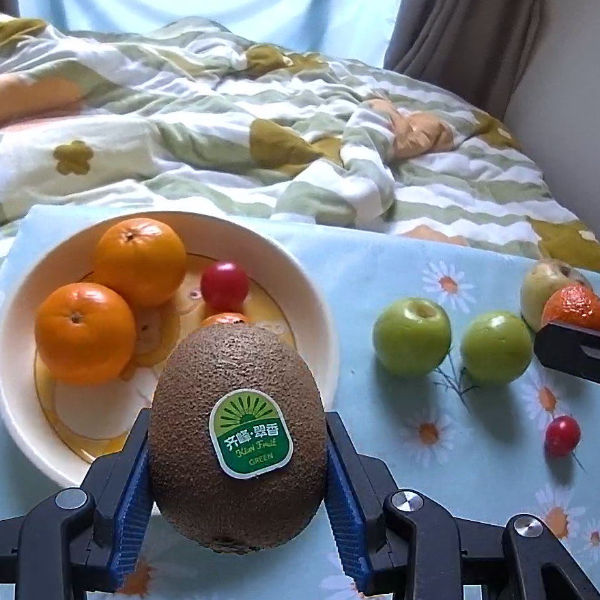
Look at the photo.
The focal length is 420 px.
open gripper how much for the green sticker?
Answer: 18 millimetres.
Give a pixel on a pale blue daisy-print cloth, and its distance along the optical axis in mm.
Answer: <478, 476>, 230 millimetres
